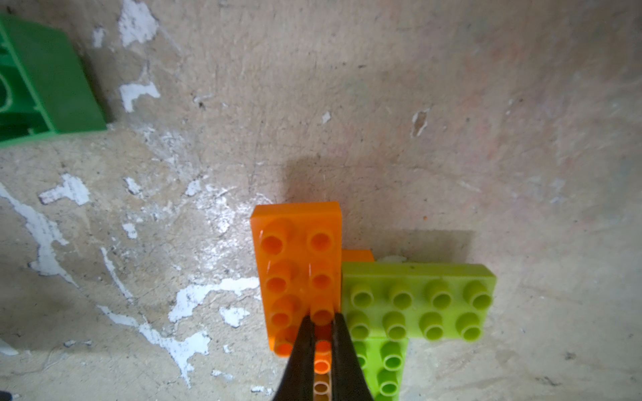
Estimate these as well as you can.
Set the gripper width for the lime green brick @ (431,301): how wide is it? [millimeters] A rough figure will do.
31 millimeters.

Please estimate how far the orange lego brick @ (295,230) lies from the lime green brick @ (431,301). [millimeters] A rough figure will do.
62 millimeters.

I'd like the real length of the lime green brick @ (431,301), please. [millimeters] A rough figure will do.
62 millimeters.

